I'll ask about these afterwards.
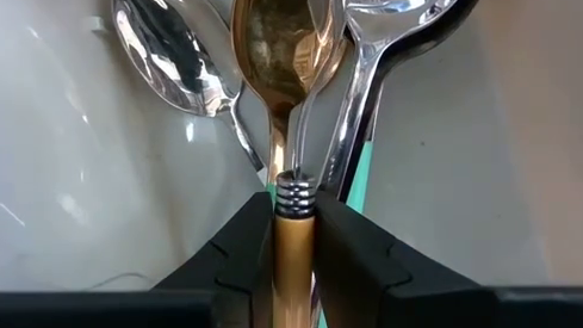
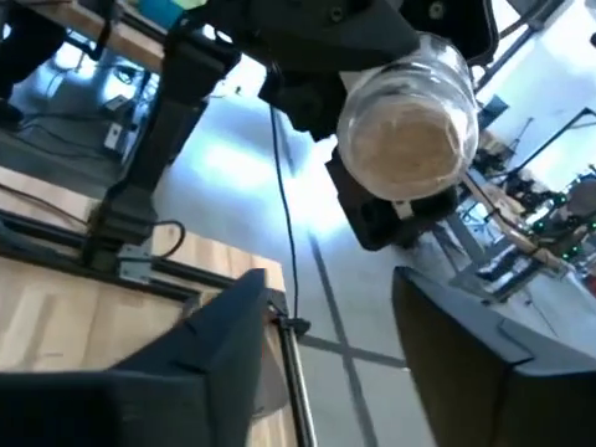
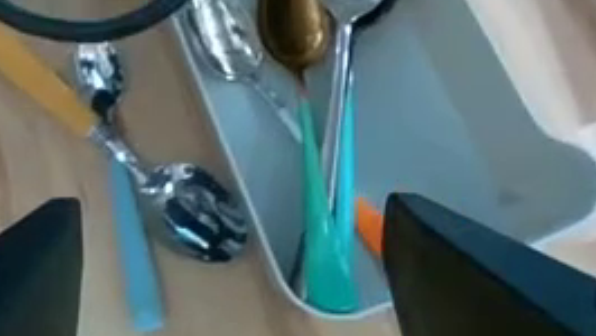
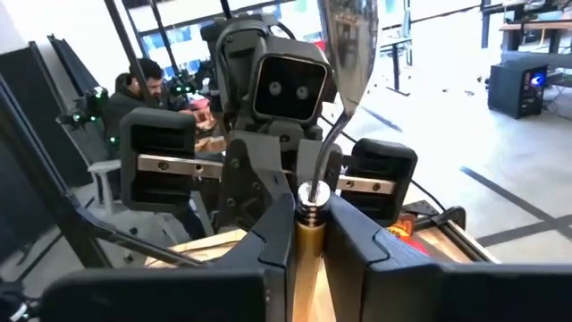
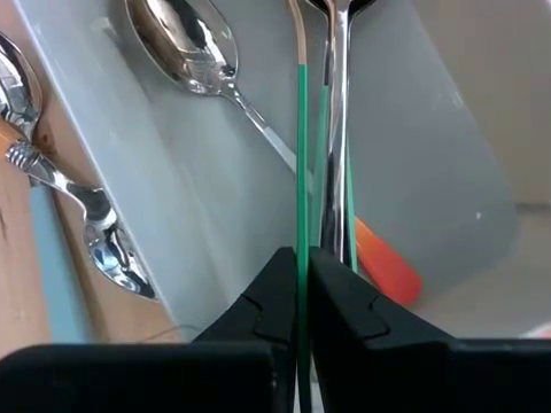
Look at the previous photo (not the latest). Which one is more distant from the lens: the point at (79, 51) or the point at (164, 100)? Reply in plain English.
Of the point at (79, 51) and the point at (164, 100), the camera is farther from the point at (79, 51).

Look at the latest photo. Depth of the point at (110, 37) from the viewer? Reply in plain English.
The distance between the lens and the point at (110, 37) is 0.165 m.

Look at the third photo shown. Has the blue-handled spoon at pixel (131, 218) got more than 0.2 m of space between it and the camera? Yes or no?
Yes.

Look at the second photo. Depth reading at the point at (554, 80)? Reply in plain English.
The distance between the camera and the point at (554, 80) comes out to 4.034 m.

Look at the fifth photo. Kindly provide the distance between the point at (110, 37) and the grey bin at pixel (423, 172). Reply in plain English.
Going straight from the point at (110, 37) to the grey bin at pixel (423, 172) covers 0.151 m.

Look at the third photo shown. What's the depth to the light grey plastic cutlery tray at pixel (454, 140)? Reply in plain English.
The light grey plastic cutlery tray at pixel (454, 140) appears at a camera distance of 0.387 m.

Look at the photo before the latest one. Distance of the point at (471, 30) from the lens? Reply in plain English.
The point at (471, 30) is at a depth of 3.783 m.

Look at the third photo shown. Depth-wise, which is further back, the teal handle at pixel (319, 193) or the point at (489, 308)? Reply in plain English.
Of the teal handle at pixel (319, 193) and the point at (489, 308), the one with the larger depth is the teal handle at pixel (319, 193).

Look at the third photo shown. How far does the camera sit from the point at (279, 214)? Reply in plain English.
The point at (279, 214) has a depth from the camera of 0.367 m.

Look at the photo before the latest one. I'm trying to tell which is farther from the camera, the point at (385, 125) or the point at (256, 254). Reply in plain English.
Comparing how far the point at (385, 125) and the point at (256, 254) are from the camera, the farther is the point at (385, 125).

